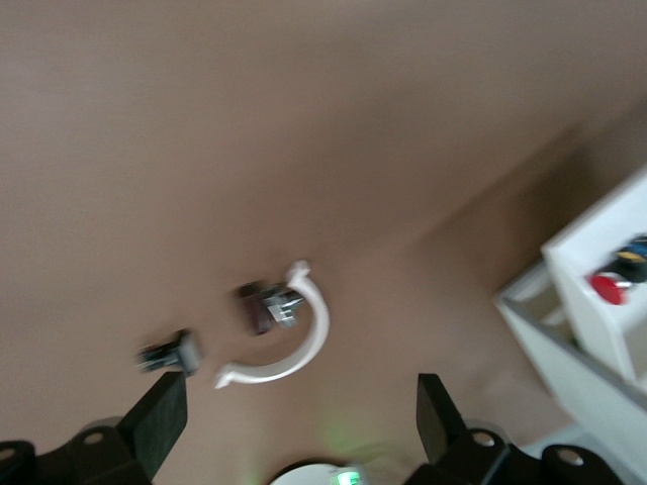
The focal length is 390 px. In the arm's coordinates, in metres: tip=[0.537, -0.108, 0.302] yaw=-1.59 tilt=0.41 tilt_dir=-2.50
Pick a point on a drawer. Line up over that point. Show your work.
Drawer: at (580, 303)
Spot straight below the gripper: (245, 199)
Offset right in the picture ≈ 0.332 m
Offset up in the picture ≈ -0.104 m
Picture right, in the arm's axes = (cos(yaw), sin(yaw)) = (cos(-1.59), sin(-1.59)) = (-0.019, -1.000)
Picture up, in the arm's axes = (-sin(yaw), cos(yaw)) = (1.000, -0.019)
Move = offset right × picture right + offset up × picture up = 0.332 × (-0.019, -1.000) + (-0.104) × (1.000, -0.019) = (-0.110, -0.330) m
Target = tip + move = (0.537, -0.108) + (-0.110, -0.330) = (0.427, -0.438) m
Length of the move = √((-0.110)² + (-0.330)²) = 0.348 m
Lined up before the move (within 0.02 m)? 0.348 ≥ 0.02, so no
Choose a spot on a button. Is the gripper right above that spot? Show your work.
Button: at (608, 288)
Spot straight below the gripper: (245, 199)
Offset right in the picture ≈ 0.351 m
Offset up in the picture ≈ -0.083 m
Picture right, in the arm's axes = (cos(yaw), sin(yaw)) = (cos(-1.59), sin(-1.59)) = (-0.019, -1.000)
Picture up, in the arm's axes = (-sin(yaw), cos(yaw)) = (1.000, -0.019)
Move = offset right × picture right + offset up × picture up = 0.351 × (-0.019, -1.000) + (-0.083) × (1.000, -0.019) = (-0.090, -0.349) m
Target = tip + move = (0.537, -0.108) + (-0.090, -0.349) = (0.447, -0.457) m
Length of the move = √((-0.090)² + (-0.349)²) = 0.360 m
Lined up (within 0.02 m)? 0.360 ≥ 0.02, so no
